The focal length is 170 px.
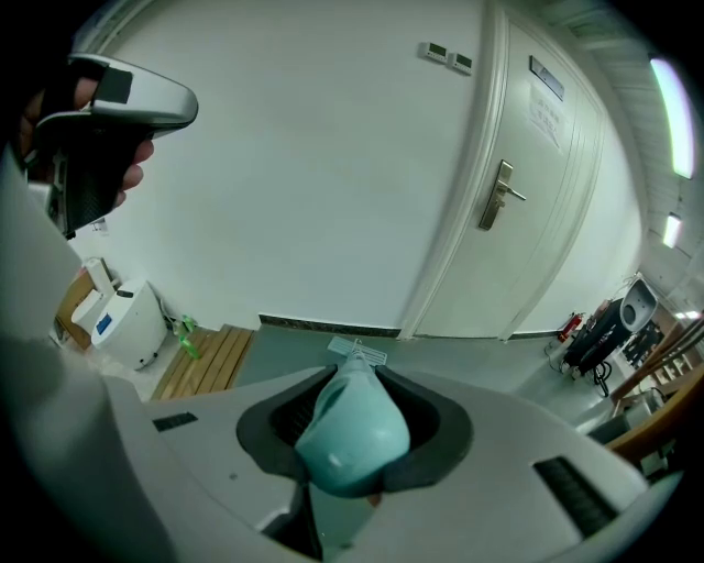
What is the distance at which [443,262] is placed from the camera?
0.88m

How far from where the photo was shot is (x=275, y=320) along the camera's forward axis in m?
1.14

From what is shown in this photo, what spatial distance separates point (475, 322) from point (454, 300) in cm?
41.1

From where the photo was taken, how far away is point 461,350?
1221mm

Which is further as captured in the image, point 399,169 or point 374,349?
point 374,349

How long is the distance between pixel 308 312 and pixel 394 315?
1.936 feet

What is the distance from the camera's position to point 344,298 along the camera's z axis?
1033 millimetres

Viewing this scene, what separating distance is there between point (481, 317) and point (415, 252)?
0.92 meters

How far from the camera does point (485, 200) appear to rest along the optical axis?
2.259ft

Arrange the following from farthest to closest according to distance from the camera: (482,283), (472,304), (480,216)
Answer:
(472,304) → (482,283) → (480,216)

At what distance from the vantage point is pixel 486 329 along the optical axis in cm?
127.4

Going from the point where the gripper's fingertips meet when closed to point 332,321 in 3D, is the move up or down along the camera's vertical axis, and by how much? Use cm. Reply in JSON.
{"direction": "down", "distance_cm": 22.3}

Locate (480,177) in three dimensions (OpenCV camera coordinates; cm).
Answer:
(61.2, -51.1, 61.2)

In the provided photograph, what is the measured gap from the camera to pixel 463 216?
72.6cm

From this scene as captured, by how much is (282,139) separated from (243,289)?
903 mm

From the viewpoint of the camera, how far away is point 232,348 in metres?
1.05

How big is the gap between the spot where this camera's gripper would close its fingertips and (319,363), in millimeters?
1027

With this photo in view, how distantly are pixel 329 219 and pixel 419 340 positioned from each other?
44.60 inches

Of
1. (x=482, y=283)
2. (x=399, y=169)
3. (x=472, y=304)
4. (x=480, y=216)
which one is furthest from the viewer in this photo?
(x=472, y=304)

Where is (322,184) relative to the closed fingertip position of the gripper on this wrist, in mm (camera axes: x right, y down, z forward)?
(-130, -489, 559)

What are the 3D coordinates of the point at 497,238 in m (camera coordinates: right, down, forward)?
(0.863, -0.269, 0.798)

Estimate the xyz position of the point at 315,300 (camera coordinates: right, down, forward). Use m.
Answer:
(-0.247, 0.115, 1.040)

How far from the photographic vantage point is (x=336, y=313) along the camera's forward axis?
110.9cm

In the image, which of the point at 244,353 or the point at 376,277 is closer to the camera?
the point at 376,277

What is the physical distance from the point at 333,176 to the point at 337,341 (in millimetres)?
1020

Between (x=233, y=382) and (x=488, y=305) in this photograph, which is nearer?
(x=233, y=382)

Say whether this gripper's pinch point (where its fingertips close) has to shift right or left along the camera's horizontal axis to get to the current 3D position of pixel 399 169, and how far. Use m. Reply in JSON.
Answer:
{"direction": "right", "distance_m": 0.207}
